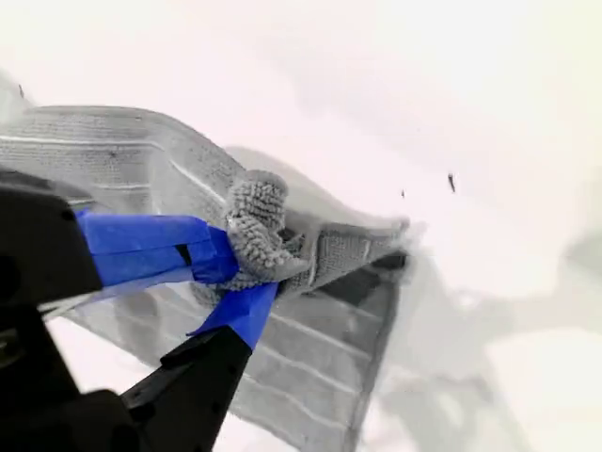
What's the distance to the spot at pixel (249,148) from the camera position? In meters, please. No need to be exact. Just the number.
0.25

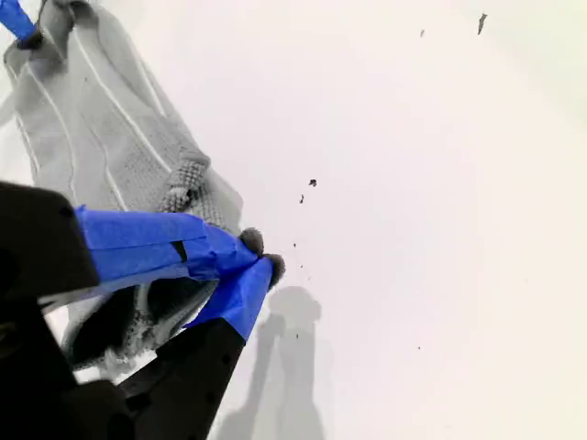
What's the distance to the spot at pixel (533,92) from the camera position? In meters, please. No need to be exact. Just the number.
0.14

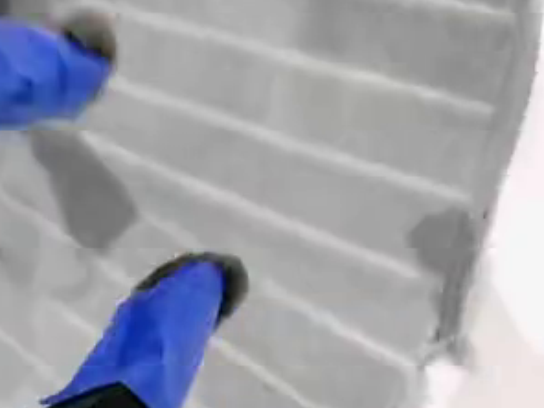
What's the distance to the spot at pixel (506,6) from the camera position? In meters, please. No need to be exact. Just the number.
0.22

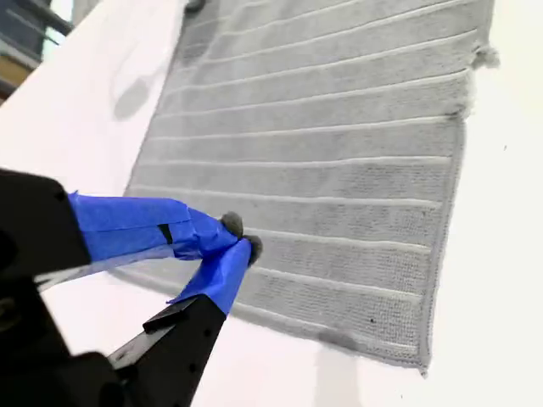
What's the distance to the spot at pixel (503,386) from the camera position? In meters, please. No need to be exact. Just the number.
0.16

